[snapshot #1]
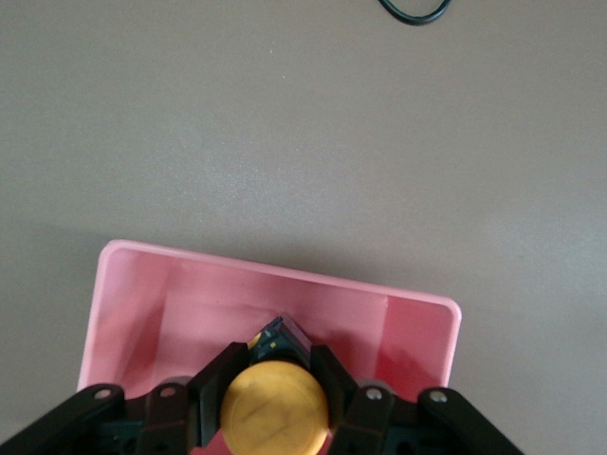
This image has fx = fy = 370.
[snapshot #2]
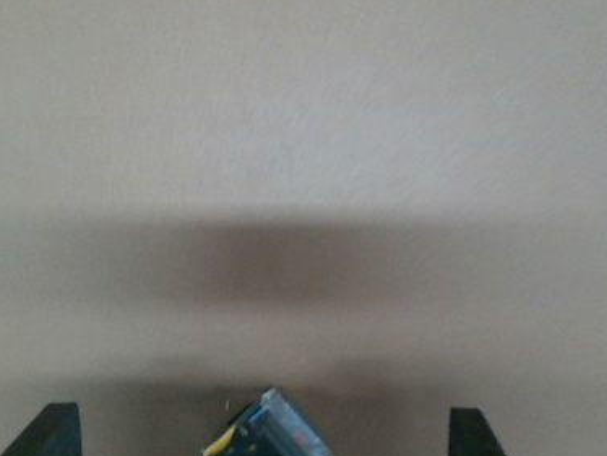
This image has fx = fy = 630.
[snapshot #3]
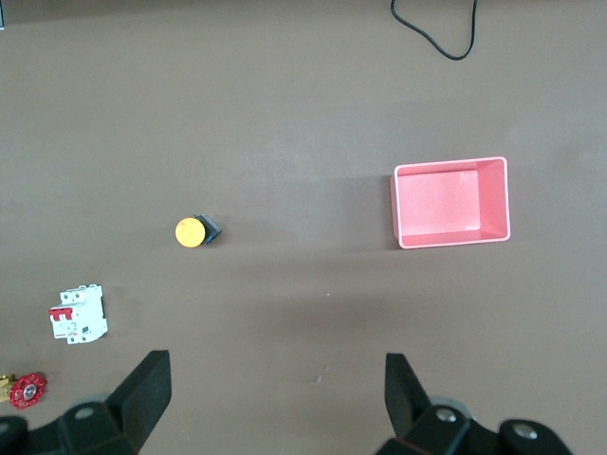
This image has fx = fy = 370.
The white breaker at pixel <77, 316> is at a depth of 51.4 cm.
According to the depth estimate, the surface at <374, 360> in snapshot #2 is 22.5 cm from the camera.
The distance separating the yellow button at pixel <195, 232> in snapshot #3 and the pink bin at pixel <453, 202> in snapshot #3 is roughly 37.0 cm.
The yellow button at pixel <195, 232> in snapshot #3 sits 47.0 cm from the camera.
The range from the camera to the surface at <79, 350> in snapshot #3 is 57.8 cm.
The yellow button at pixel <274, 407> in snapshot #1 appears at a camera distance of 12.9 cm.
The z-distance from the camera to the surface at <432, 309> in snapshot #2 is 22.4 cm.
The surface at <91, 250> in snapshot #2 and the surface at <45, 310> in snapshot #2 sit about 2.7 cm from each other.
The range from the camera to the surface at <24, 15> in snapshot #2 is 22.0 cm.
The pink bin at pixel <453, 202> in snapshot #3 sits 54.2 cm from the camera.
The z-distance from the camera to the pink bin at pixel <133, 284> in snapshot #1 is 16.4 cm.
